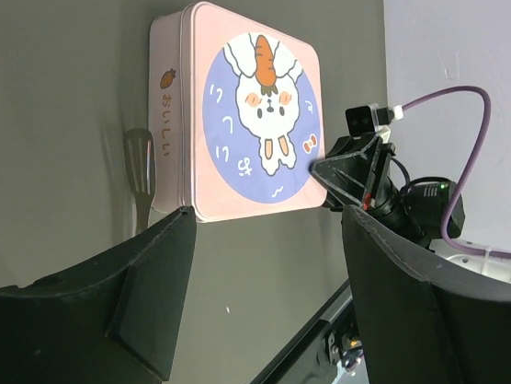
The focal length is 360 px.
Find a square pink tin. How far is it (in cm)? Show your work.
Position in the image: (235, 107)
Endpoints: (229, 11), (241, 216)
Size in pixels = √((241 − 229)² + (216 − 11)²) = 205 px
Actual size ≈ 18.2 cm
Depth = focal length × actual size / size in pixels = 360 × 18.2 / 205 = 32.0 cm
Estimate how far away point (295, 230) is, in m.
0.524
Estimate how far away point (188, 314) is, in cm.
36.9
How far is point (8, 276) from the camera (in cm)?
24.0
